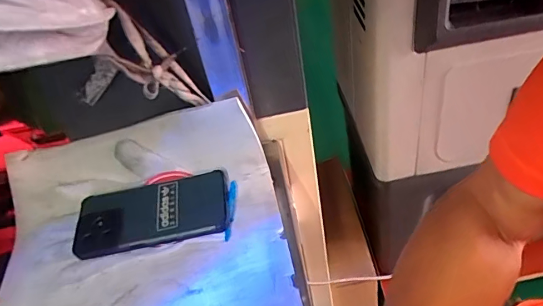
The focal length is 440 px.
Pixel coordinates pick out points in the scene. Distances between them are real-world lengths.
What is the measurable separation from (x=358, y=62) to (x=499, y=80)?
0.261 metres

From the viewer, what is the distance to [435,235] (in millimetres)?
374

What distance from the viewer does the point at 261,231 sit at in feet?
1.567

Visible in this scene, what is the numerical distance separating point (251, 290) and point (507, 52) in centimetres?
51.9

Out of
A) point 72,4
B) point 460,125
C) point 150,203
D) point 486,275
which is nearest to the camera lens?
point 72,4

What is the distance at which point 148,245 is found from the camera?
47.6 cm

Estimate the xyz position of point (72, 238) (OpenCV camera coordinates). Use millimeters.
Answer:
(-217, 93, 497)

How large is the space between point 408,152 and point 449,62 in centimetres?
17.7

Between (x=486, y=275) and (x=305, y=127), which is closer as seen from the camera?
(x=486, y=275)

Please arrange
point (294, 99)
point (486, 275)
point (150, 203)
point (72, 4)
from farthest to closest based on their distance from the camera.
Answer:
point (294, 99), point (150, 203), point (486, 275), point (72, 4)

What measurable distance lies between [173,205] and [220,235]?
64mm

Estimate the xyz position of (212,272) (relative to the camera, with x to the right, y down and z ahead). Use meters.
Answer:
(-0.059, 0.120, 0.451)

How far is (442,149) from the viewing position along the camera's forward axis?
776mm

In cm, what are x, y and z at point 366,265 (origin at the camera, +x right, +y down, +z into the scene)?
(22.3, 26.3, 102.9)

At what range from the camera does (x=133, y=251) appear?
1.549ft

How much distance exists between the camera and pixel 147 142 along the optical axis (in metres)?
0.539

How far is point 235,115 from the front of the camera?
0.508 meters

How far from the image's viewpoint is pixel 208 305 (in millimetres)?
424

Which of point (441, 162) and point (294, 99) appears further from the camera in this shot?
point (441, 162)

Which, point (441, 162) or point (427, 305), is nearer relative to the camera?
point (427, 305)

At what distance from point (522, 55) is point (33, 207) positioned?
2.303ft

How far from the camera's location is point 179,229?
0.475 metres

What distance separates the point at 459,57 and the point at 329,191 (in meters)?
0.650
